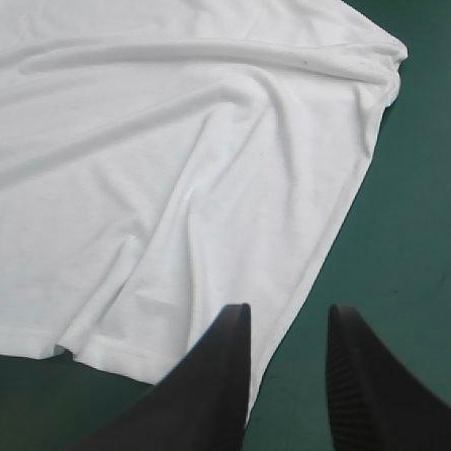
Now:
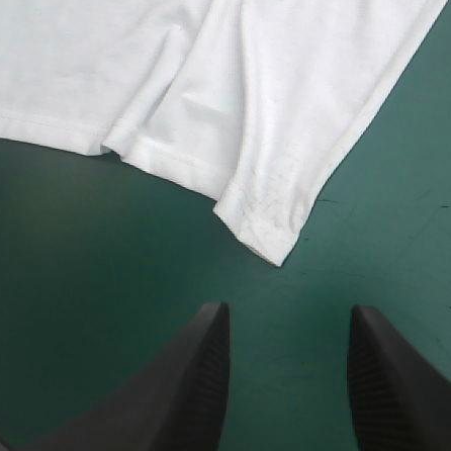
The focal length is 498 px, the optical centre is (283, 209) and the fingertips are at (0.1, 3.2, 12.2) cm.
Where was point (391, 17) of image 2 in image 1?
[312, 215]
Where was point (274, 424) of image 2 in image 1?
out of view
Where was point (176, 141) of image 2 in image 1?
[128, 335]
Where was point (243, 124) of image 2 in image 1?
[191, 313]
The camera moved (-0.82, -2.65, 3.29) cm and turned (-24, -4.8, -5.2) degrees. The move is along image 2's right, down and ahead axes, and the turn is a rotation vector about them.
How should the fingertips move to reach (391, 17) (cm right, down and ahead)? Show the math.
In image 1: (312, 215)
Lens distortion: small
With the camera's turn undone = (312, 215) rotated by (24, 4.8, 5.2) degrees = (369, -1)
Disparity in x = 369 − 391 = -22 px
Pixels from centre = 369 − 283 = 86 px
Depth = (focal length × move right − pixels from centre × move ahead) ÷ disparity = (498 × (-0.82) − 86 × 3.29) ÷ (-22) = (-408.36 − 282.94) ÷ (-22) = -691.3 ÷ (-22) = 31.4 cm
Right of the camera = (x − centre x) × depth ÷ focal length = (391 − 283) × 31.4 ÷ 498 = 6.8 cm
Down from the camera = (y − centre y) × depth ÷ focal length = (17 − 209) × 31.4 ÷ 498 = -12.1 cm
From the fingertips = (right, down, depth) − fingertips = (6.8, -12.1, 31.4) − (0.1, 3.2, 12.2) = (6.7, -15.3, 19.2) cm
If I closed now, would that point be between the fingertips? no
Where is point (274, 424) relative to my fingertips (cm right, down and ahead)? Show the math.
In image 1: out of view, so can't triangulate
Depth by eye ≈ 28.9 cm
Right of the camera = (x − centre x) × depth ÷ focal length = (274 − 283) × 28.9 ÷ 498 = -0.5 cm
Down from the camera = (y − centre y) × depth ÷ focal length = (424 − 209) × 28.9 ÷ 498 = 12.5 cm
From the fingertips = (right, down, depth) − fingertips = (-0.5, 12.5, 28.9) − (0.1, 3.2, 12.2) = (-0.6, 9.3, 16.7) cm
If I closed now, would that point be between the fingertips? no
